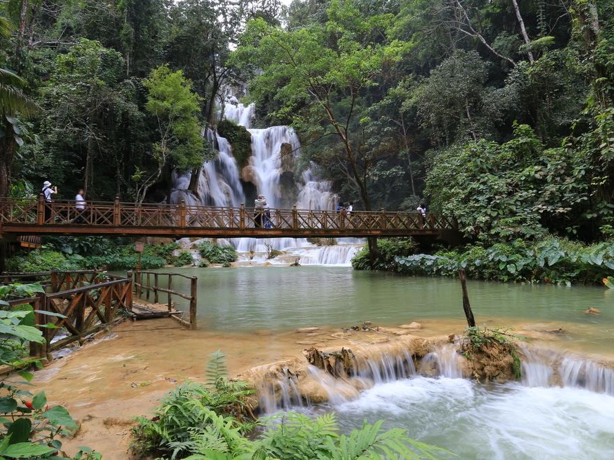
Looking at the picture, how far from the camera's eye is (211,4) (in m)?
27.9

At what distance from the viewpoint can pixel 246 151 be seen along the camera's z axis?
1287 inches

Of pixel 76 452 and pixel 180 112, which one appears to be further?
pixel 180 112

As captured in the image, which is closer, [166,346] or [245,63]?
[166,346]

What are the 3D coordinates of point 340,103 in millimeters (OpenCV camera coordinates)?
(2680, -10363, 31112)

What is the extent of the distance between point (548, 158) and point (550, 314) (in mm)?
9355

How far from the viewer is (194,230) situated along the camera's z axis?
43.8 feet

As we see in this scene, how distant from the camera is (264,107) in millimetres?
39483

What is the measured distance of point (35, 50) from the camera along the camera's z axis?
17.8 metres

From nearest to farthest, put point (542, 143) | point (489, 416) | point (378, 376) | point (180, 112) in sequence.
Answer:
point (489, 416) < point (378, 376) < point (542, 143) < point (180, 112)

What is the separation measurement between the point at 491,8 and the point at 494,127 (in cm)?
799

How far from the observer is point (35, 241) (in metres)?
14.5

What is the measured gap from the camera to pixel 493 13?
24746 millimetres

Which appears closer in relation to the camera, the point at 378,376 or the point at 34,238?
the point at 378,376

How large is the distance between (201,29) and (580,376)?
30.2 meters

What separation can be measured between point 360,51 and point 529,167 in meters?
8.86

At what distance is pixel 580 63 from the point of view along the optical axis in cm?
1372

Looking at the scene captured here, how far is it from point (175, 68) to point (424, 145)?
20059mm

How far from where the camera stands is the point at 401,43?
59.8 feet

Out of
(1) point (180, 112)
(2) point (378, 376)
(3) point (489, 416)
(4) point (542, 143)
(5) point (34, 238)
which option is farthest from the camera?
(1) point (180, 112)

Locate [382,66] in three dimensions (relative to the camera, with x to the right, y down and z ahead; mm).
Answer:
(5514, -11959, 27844)

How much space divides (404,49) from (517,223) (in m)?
9.45

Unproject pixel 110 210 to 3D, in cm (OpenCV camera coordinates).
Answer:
(-713, -73, 1345)
